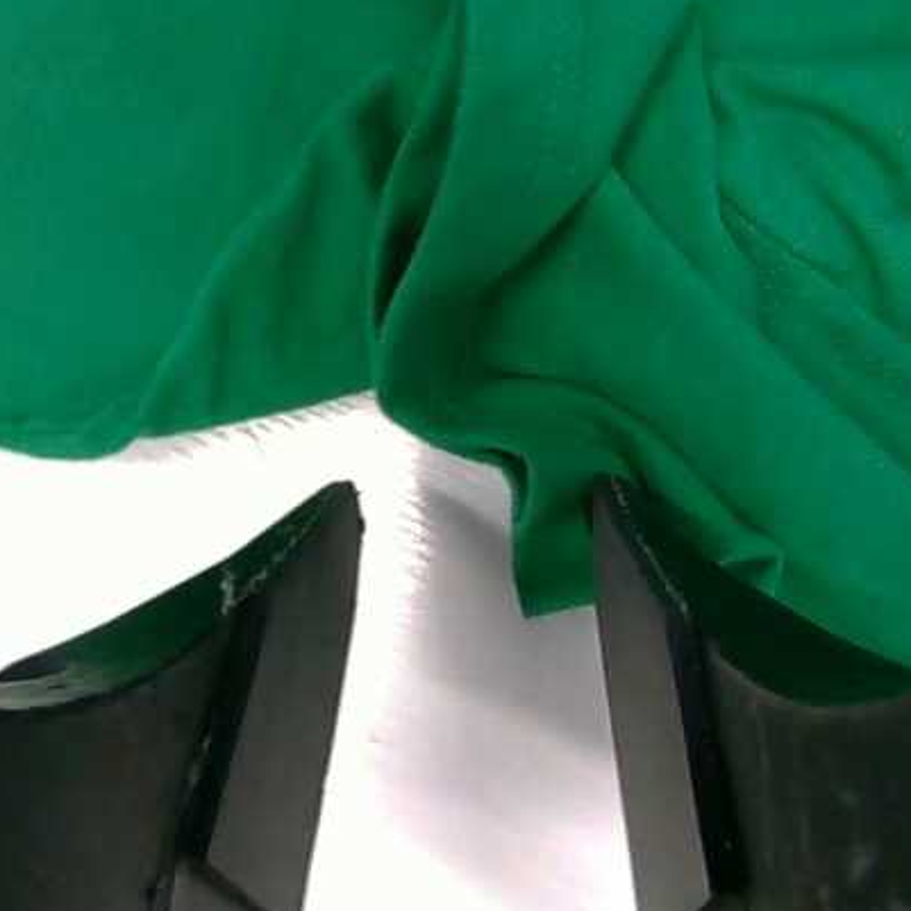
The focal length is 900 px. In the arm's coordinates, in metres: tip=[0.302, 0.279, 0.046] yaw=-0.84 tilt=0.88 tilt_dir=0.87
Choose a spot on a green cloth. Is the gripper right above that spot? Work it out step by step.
Green cloth: pixel (771, 180)
Where the gripper would land: (494, 489)
Gap right in the image ~ 0.049 m
Gap up in the image ~ 0.053 m
Image right, in the arm's axes = (cos(yaw), sin(yaw)) = (cos(-0.84), sin(-0.84)) = (0.667, -0.745)
Image up, in the arm's axes = (-sin(yaw), cos(yaw)) = (0.745, 0.667)
Move = gap right * image right + gap up * image up = 0.049 * (0.667, -0.745) + 0.053 * (0.745, 0.667) = (0.072, -0.001) m
Target = tip + move = (0.302, 0.279) + (0.072, -0.001) = (0.374, 0.278) m
Distance to move = sqrt(0.072**2 + (-0.001)**2) = 0.072 m
Lined up (within 0.02 m)? 0.072 >= 0.02, so no
